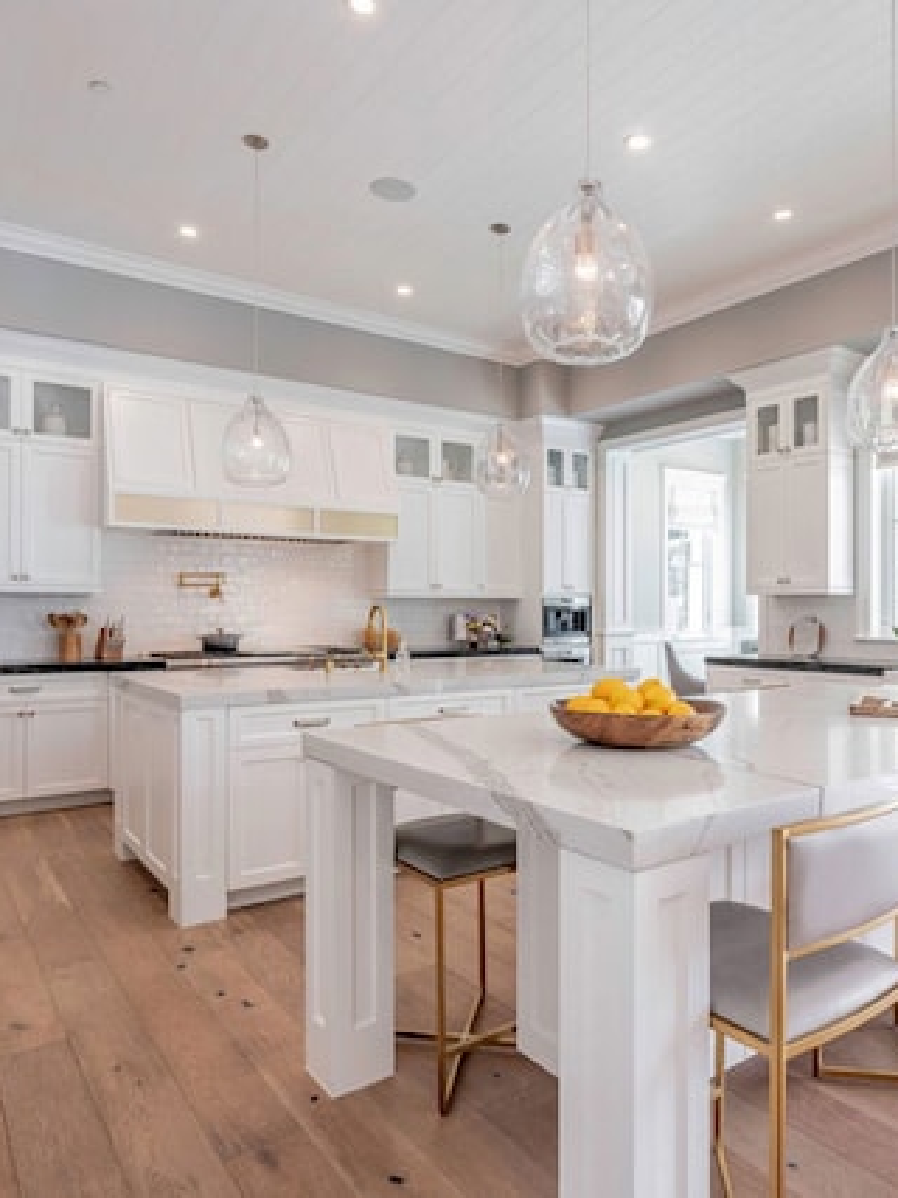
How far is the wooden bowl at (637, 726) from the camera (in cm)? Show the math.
Opposite edges: (552, 718), (723, 718)
Physical size ≈ 37.0 cm
Size in pixels = 723 − 552 = 171 px
Focal length ≈ 850 px
Depth = focal length × physical size ÷ size in pixels = 850 × 37.0 ÷ 171 = 183.9 cm
